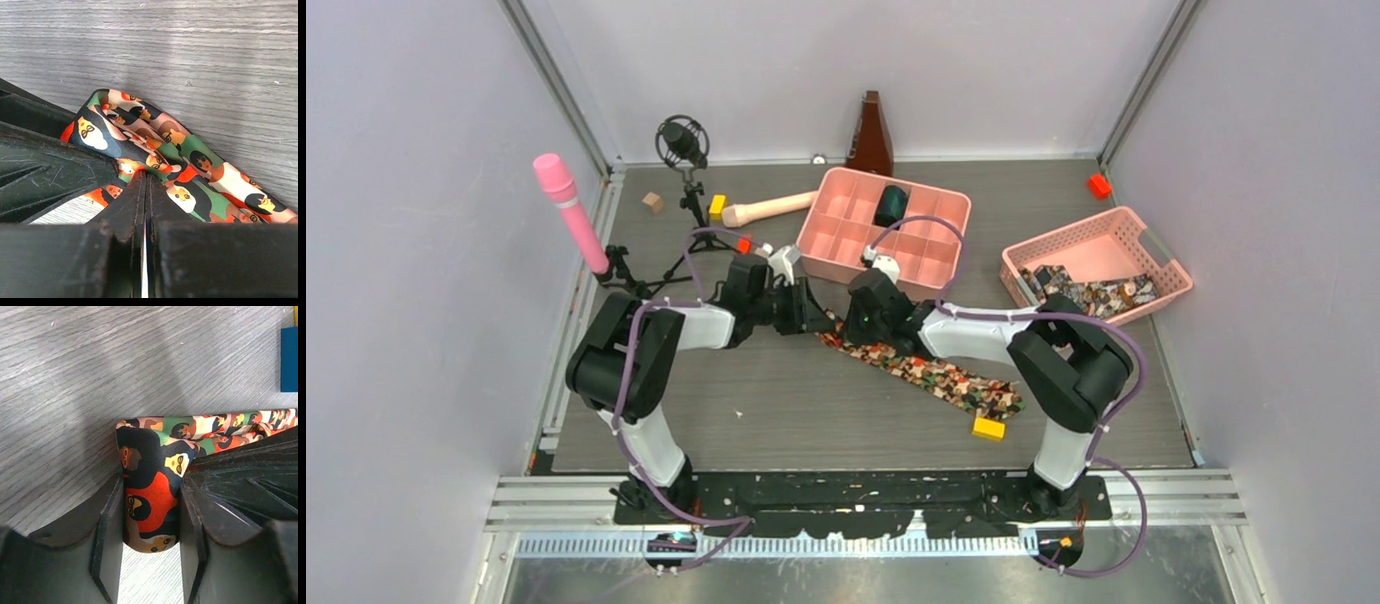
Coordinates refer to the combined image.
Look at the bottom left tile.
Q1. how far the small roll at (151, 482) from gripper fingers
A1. The fingertips are 1.2 in from the small roll at (151, 482).

